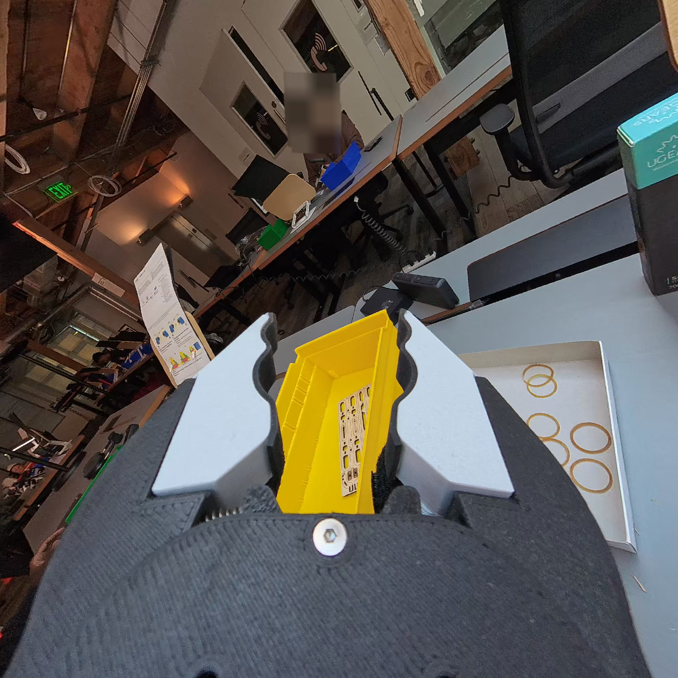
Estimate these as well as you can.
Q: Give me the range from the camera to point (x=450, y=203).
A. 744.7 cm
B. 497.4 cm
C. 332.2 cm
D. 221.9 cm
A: D.
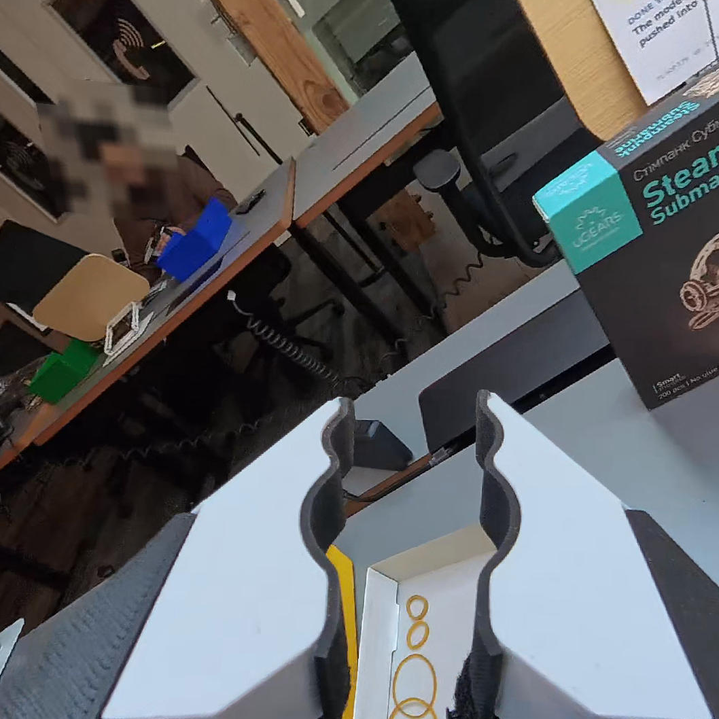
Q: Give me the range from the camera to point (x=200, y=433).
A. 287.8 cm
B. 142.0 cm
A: A.
